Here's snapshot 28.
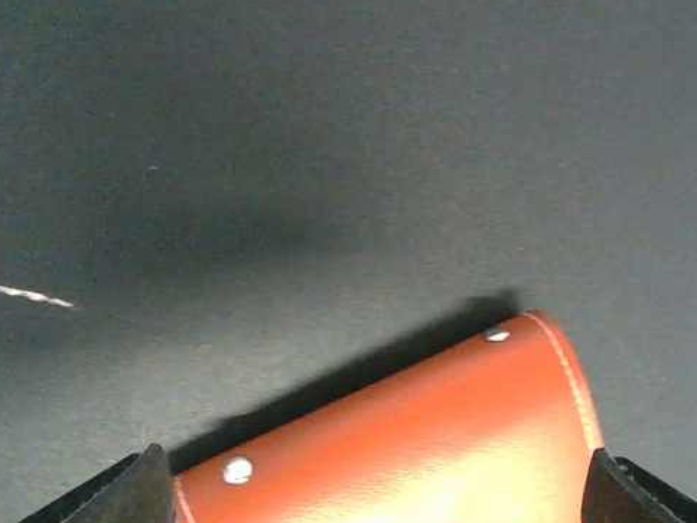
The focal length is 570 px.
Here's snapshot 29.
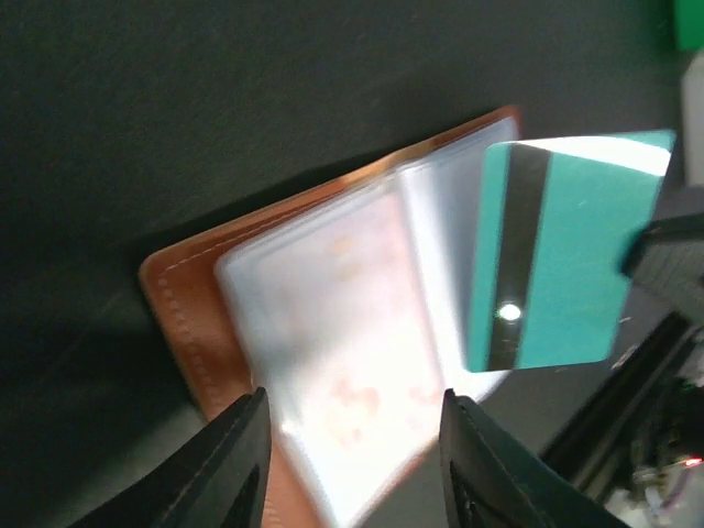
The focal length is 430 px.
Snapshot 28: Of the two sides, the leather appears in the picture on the right.
